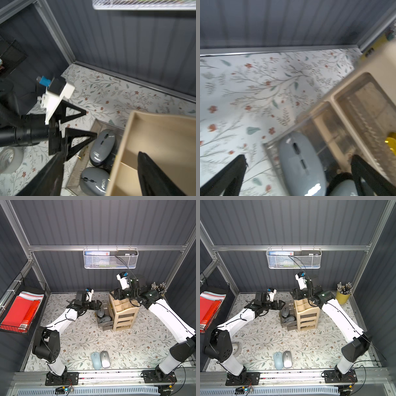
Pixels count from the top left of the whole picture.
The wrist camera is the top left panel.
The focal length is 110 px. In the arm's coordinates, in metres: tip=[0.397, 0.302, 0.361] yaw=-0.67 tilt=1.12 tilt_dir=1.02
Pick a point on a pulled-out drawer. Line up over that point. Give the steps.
Pulled-out drawer: pixel (76, 171)
Going straight down, the gripper lands at: (117, 170)
Gap right in the picture ≈ -0.133 m
Gap up in the picture ≈ 0.008 m
Picture right, in the arm's axes = (cos(yaw), sin(yaw)) = (cos(-0.67), sin(-0.67)) = (0.784, -0.621)
Picture up, in the arm's axes = (-sin(yaw), cos(yaw)) = (0.621, 0.784)
Move = gap right × picture right + gap up × picture up = -0.133 × (0.784, -0.621) + 0.008 × (0.621, 0.784) = (-0.099, 0.089) m
Target = tip + move = (0.397, 0.302) + (-0.099, 0.089) = (0.298, 0.391) m
Length of the move = √((-0.099)² + 0.089²) = 0.133 m
Lined up already (within 0.02 m)? 0.133 ≥ 0.02, so no
